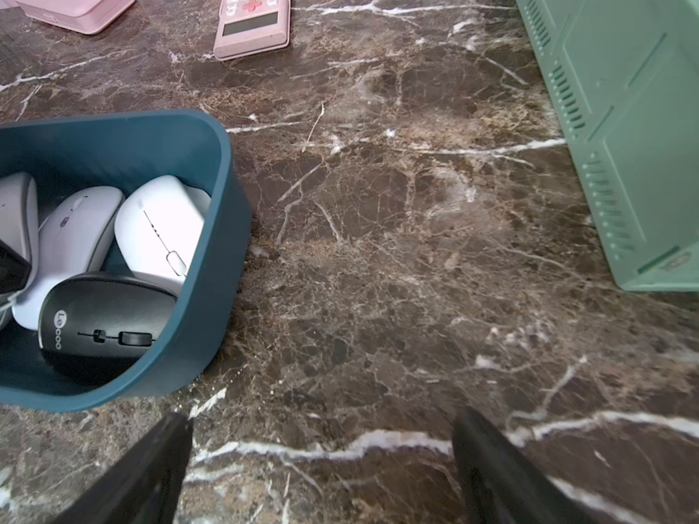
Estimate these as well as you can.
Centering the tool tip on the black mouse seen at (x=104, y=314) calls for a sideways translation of 11.9 centimetres to the left.
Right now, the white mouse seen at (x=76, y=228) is 23.1 centimetres from the gripper tips.
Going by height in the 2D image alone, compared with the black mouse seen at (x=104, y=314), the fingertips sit lower.
